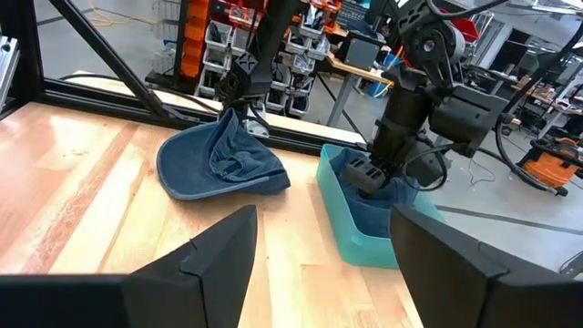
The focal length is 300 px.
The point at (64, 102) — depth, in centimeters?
54.1 cm
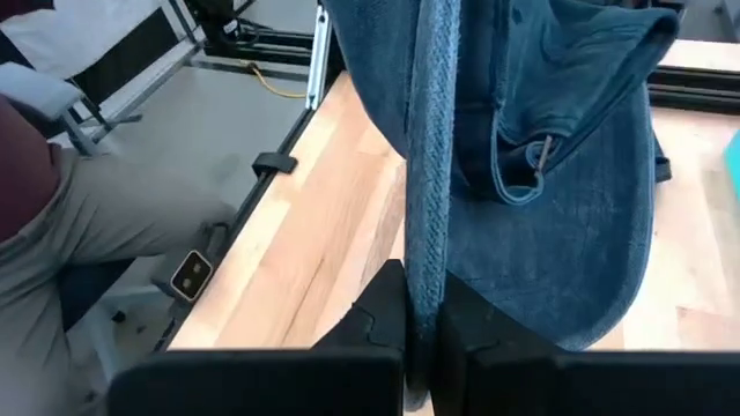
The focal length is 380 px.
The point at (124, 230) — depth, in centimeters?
74.0 cm
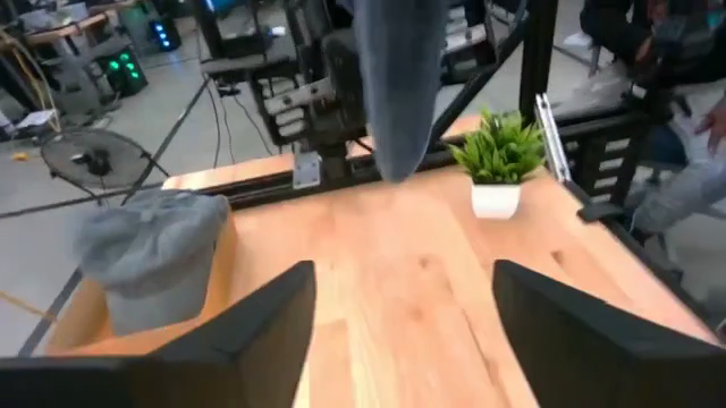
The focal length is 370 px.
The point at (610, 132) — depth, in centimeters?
68.5 cm
